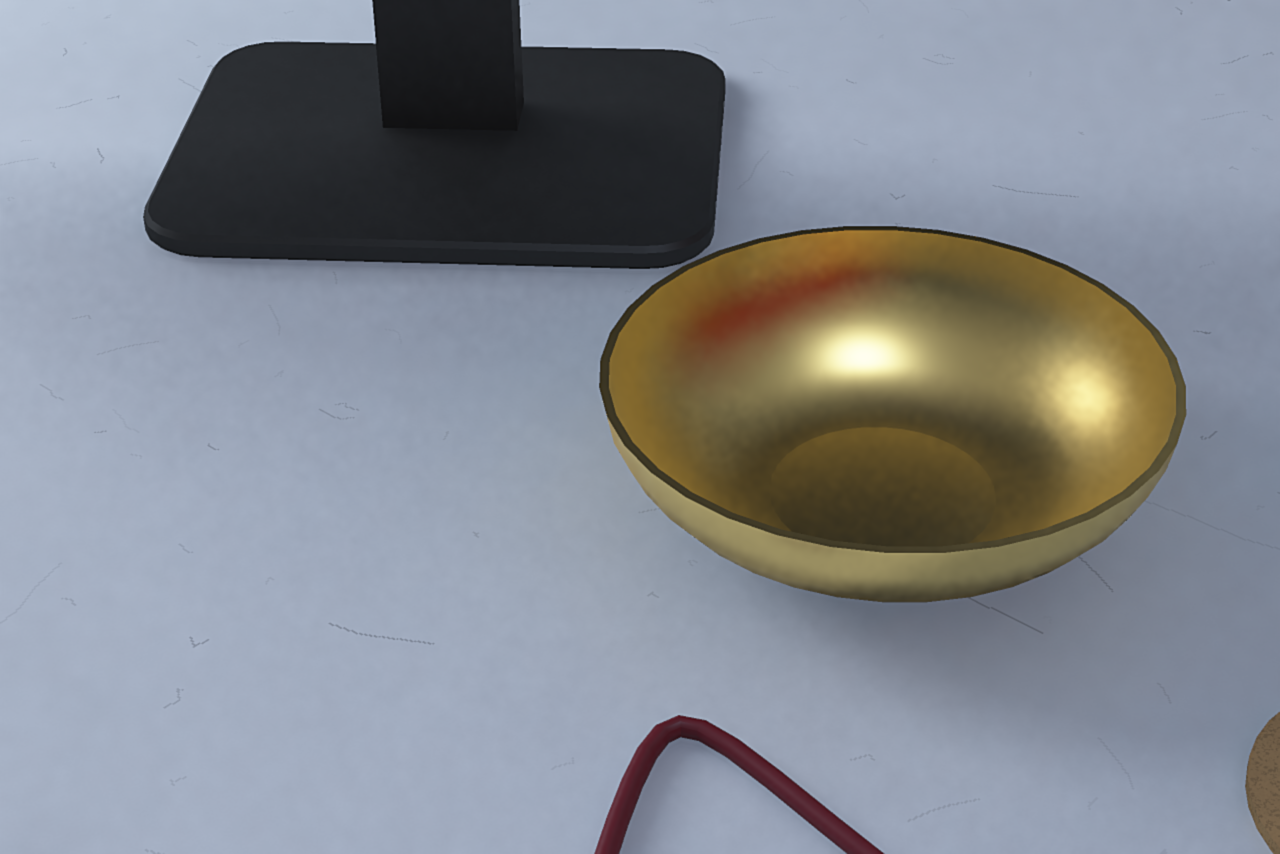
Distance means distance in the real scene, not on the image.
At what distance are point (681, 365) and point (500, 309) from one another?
4.07 inches

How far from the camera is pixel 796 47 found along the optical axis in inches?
39.69

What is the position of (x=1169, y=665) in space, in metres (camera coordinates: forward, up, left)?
(0.670, -0.070, -0.155)

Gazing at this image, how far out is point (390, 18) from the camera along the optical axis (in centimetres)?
90.1

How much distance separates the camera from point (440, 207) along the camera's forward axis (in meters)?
0.875

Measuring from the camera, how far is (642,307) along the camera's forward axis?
29.20 inches

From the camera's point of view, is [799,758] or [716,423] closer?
[799,758]

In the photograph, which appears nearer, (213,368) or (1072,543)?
(1072,543)

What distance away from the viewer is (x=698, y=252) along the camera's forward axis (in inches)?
33.84

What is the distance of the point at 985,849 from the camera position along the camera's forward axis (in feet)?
2.003

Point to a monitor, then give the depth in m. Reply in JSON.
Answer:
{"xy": [447, 149], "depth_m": 0.913}

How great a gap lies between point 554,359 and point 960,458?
5.94 inches

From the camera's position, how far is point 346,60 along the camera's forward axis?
3.214 ft

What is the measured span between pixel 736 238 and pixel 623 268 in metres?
0.048

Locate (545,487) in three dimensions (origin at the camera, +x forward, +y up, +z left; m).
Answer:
(0.745, -0.020, 0.031)

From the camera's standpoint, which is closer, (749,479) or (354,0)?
(749,479)

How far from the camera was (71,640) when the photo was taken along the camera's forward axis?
684mm

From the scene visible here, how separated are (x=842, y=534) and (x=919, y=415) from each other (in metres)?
0.070
